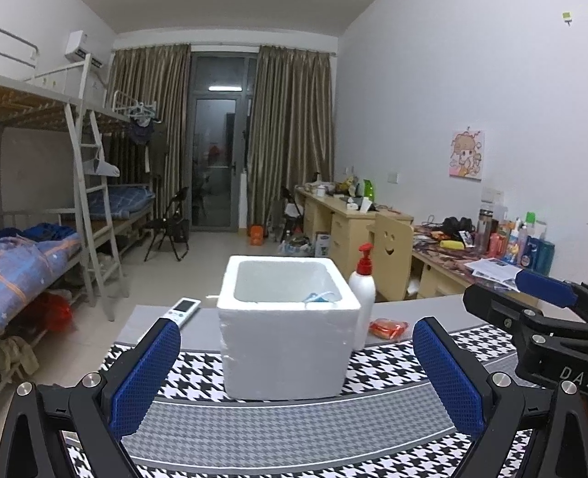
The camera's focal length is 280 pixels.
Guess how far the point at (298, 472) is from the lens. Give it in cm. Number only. 24
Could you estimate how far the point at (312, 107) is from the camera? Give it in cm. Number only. 369
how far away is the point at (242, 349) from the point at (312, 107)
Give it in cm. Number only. 393
